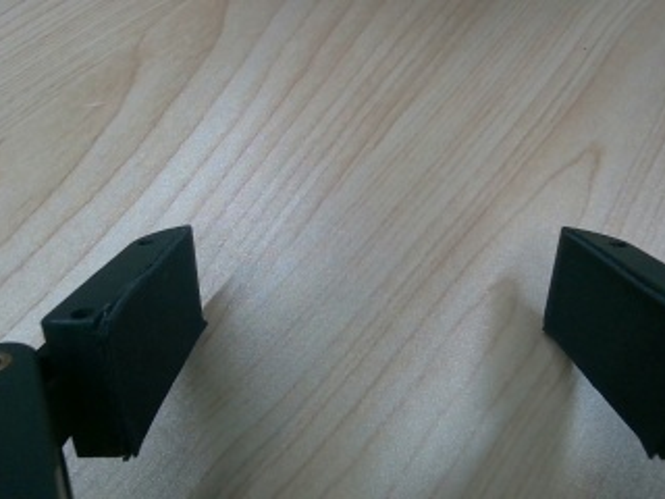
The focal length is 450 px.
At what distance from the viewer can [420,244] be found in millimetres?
112

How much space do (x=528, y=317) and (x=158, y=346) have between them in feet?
0.26

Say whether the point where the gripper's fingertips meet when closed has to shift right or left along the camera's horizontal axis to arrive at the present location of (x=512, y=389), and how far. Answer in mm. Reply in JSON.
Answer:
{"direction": "right", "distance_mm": 28}

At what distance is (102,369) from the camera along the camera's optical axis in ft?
0.20

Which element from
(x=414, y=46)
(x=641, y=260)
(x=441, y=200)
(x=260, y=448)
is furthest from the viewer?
(x=414, y=46)

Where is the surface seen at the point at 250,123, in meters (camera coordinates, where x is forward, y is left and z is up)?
(0.130, 0.023, 0.036)

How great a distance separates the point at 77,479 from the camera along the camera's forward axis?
0.09m

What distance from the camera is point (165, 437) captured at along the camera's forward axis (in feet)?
0.31

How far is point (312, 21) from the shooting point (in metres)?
0.15

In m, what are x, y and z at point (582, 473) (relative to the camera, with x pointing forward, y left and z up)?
(0.089, -0.050, -0.045)

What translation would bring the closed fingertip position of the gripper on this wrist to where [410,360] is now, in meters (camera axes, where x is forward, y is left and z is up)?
(-0.014, -0.007, -0.017)

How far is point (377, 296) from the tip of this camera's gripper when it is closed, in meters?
0.008

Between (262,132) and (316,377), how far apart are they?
0.07 meters

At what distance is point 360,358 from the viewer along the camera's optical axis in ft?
0.33

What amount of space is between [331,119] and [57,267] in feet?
0.27

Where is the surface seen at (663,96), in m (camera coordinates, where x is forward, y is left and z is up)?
(0.133, -0.099, 0.046)

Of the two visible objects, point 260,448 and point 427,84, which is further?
point 427,84

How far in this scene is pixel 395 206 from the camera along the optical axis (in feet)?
0.39

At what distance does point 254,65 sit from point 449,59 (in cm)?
6.1

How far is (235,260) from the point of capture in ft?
0.36

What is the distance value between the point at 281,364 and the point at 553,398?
59 mm

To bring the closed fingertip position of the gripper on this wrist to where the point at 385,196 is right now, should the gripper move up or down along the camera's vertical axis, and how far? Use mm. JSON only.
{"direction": "up", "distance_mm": 21}

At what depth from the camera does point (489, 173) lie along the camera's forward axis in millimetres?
121

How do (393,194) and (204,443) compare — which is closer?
(204,443)

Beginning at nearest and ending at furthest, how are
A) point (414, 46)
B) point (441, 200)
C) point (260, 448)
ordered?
point (260, 448) < point (441, 200) < point (414, 46)

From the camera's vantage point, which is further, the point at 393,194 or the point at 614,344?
the point at 393,194

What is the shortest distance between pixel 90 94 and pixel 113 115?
0.47 inches
